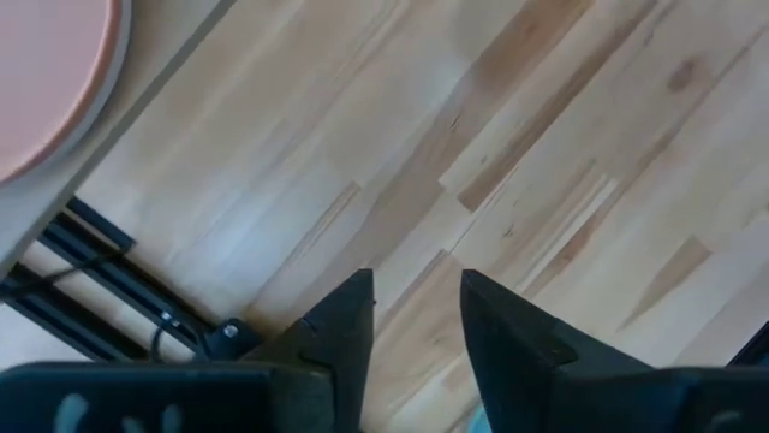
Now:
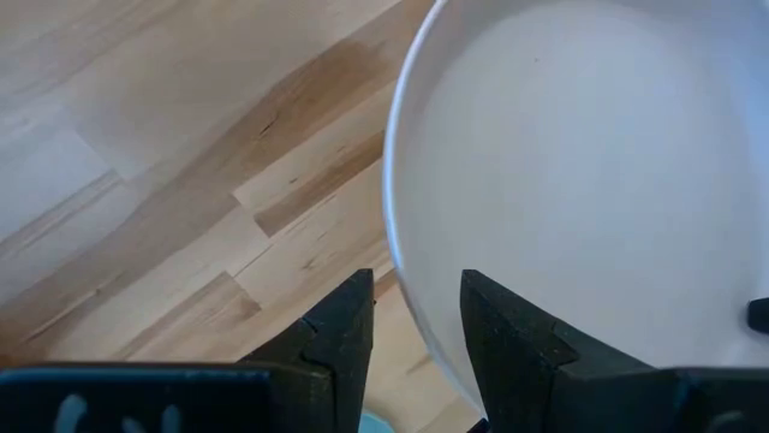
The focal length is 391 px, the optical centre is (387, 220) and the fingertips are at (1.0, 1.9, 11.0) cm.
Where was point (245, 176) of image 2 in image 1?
[446, 164]
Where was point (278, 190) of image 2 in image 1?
[472, 170]
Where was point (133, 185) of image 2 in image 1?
[368, 189]
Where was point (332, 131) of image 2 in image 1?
[507, 110]
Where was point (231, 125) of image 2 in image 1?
[428, 126]
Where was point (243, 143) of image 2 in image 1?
[440, 137]
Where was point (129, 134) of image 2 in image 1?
[358, 151]
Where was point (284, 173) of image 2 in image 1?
[475, 155]
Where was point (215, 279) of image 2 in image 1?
[436, 257]
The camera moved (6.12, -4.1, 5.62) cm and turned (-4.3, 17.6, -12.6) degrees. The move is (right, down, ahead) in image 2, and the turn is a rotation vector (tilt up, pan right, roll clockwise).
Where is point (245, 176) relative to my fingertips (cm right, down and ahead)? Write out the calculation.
In image 1: (446, 164)
Lens distortion: small
Corrected for the turn = (446, 164) rotated by (4.3, -17.6, 12.6) degrees = (340, 135)
Parallax in x = 340 - 245 = 95 px
Pixels from centre = 340 - 387 = -47 px
Depth = (focal length * move right - pixels from centre * move ahead) / parallax = (391 * 6.12 - (-47) * 5.62) / 95 = (2392.92 - (-264.14)) / 95 = 2657.06 / 95 = 28.0 cm
Right of the camera = (x - centre x) * depth / focal length = (245 - 387) * 28.0 / 391 = -10.2 cm
Down from the camera = (y - centre y) * depth / focal length = (176 - 220) * 28.0 / 391 = -3.2 cm
Offset = (right, down, depth) - fingertips = (-10.2, -3.2, 28.0) - (1.0, 1.9, 11.0) = (-11.2, -5.1, 17.0) cm
Would the fingertips close on that exact spot? no
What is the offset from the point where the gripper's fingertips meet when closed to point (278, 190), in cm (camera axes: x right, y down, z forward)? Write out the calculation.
In image 1: (472, 170)
Lens distortion: small
Corrected for the turn = (472, 170) rotated by (4.3, -17.6, 12.6) degrees = (364, 148)
Parallax in x = 364 - 278 = 86 px
Pixels from centre = 364 - 387 = -23 px
Depth = (focal length * move right - pixels from centre * move ahead) / parallax = (391 * 6.12 - (-23) * 5.62) / 86 = (2392.92 - (-129.26)) / 86 = 2522.18 / 86 = 29.3 cm
Right of the camera = (x - centre x) * depth / focal length = (278 - 387) * 29.3 / 391 = -8.2 cm
Down from the camera = (y - centre y) * depth / focal length = (190 - 220) * 29.3 / 391 = -2.2 cm
Offset = (right, down, depth) - fingertips = (-8.2, -2.2, 29.3) - (1.0, 1.9, 11.0) = (-9.2, -4.1, 18.3) cm
Would the fingertips close on that exact spot? no
